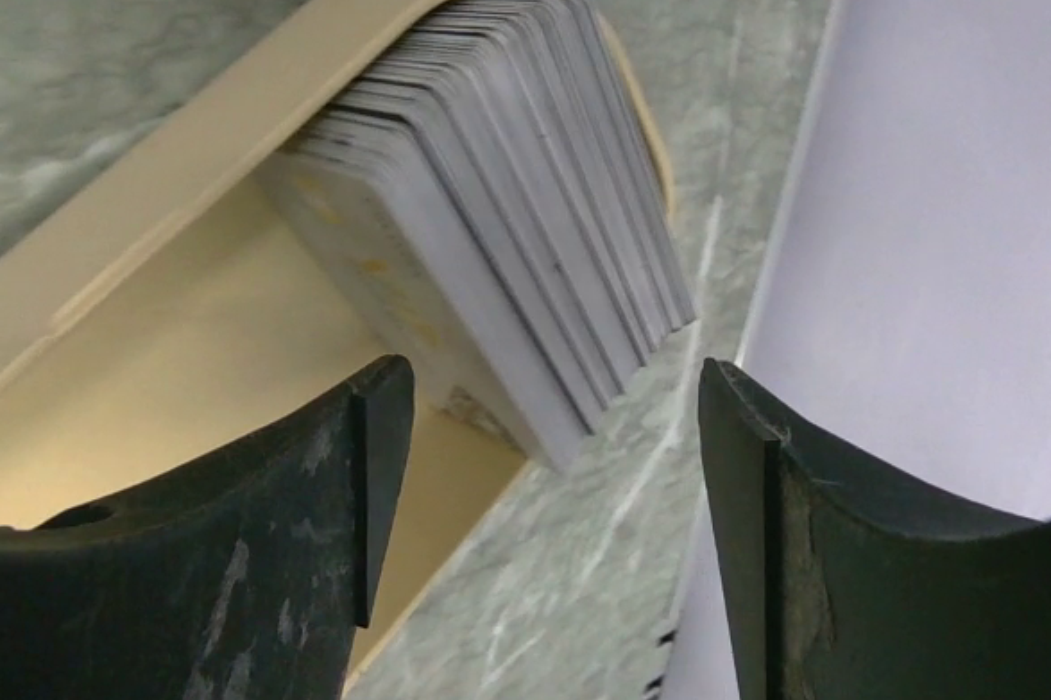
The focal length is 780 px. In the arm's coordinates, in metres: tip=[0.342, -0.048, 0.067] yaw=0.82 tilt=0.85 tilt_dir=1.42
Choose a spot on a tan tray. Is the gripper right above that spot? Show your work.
Tan tray: at (154, 326)
Going straight down, the gripper lands at: (536, 364)
Offset right in the image ≈ -0.053 m
Offset up in the image ≈ 0.007 m
Image right, in the arm's axes = (cos(yaw), sin(yaw)) = (cos(0.82), sin(0.82)) = (0.682, 0.731)
Image up, in the arm's axes = (-sin(yaw), cos(yaw)) = (-0.731, 0.682)
Move = offset right * image right + offset up * image up = -0.053 * (0.682, 0.731) + 0.007 * (-0.731, 0.682) = (-0.041, -0.034) m
Goal = tip + move = (0.342, -0.048) + (-0.041, -0.034) = (0.301, -0.082) m
Distance to move = sqrt((-0.041)^2 + (-0.034)^2) = 0.053 m
Lined up (within 0.02 m)? 0.053 >= 0.02, so no
